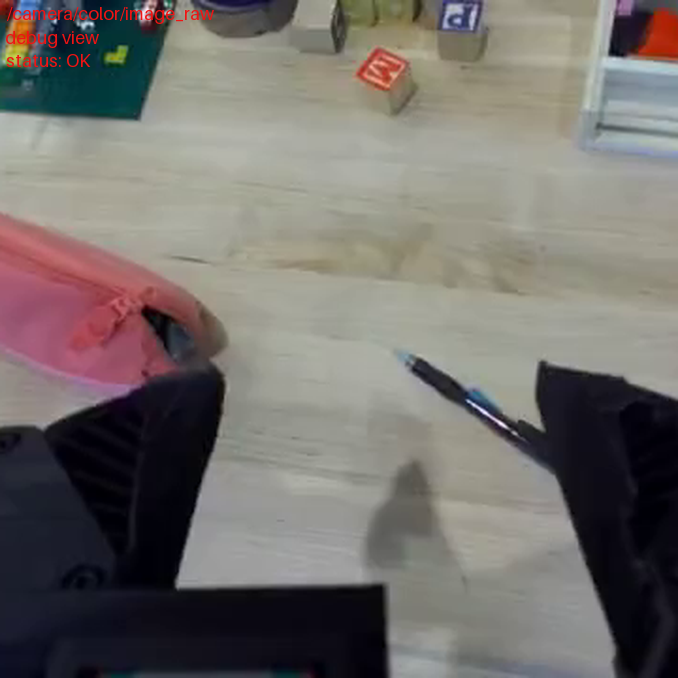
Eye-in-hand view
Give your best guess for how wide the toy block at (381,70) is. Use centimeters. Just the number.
4.1
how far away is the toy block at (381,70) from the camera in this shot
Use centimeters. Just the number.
48.4
